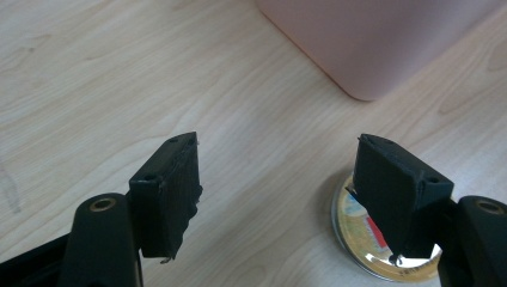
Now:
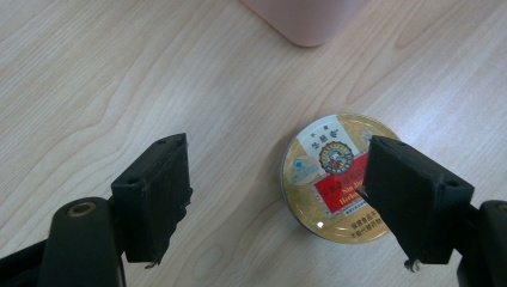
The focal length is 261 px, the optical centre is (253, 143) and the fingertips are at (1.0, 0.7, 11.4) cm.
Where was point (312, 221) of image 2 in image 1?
[362, 252]
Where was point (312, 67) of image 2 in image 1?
[364, 118]
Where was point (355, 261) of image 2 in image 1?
out of view
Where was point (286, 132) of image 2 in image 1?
[337, 169]
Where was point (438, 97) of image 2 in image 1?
[478, 160]
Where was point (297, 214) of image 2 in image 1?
[348, 243]
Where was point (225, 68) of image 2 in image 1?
[287, 107]
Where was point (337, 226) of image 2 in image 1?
[386, 261]
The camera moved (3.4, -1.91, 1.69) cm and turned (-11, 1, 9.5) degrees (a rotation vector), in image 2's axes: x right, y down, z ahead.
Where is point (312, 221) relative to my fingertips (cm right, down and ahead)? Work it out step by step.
In image 1: (362, 252)
Lens distortion: small
Without the rotation = (362, 252) rotated by (11, -1, -9.5) degrees = (363, 179)
Disparity in x = 363 - 312 = 51 px
Pixels from centre = 363 - 253 = 110 px
Depth = (focal length × move right - pixels from centre × move ahead) / disparity = (261 × 3.4 - 110 × 1.69) / 51 = (887.4 - 185.9) / 51 = 701.5 / 51 = 13.8 cm
Right of the camera = (x - centre x) × depth / focal length = (312 - 253) × 13.8 / 261 = 3.1 cm
Down from the camera = (y - centre y) × depth / focal length = (221 - 143) × 13.8 / 261 = 4.1 cm
Offset = (right, down, depth) - fingertips = (3.1, 4.1, 13.8) - (1.0, 0.7, 11.4) = (2.1, 3.4, 2.4) cm
Between the fingers? no
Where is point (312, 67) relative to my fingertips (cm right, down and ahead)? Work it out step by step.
In image 1: (364, 118)
Lens distortion: small
Without the rotation = (364, 118) rotated by (11, -1, -9.5) degrees = (353, 48)
Disparity in x = 353 - 312 = 41 px
Pixels from centre = 353 - 253 = 100 px
Depth = (focal length × move right - pixels from centre × move ahead) / disparity = (261 × 3.4 - 100 × 1.69) / 41 = (887.4 - 169) / 41 = 718.4 / 41 = 17.5 cm
Right of the camera = (x - centre x) × depth / focal length = (312 - 253) × 17.5 / 261 = 4.0 cm
Down from the camera = (y - centre y) × depth / focal length = (67 - 143) × 17.5 / 261 = -5.1 cm
Offset = (right, down, depth) - fingertips = (4.0, -5.1, 17.5) - (1.0, 0.7, 11.4) = (3.0, -5.8, 6.1) cm
Between the fingers? no
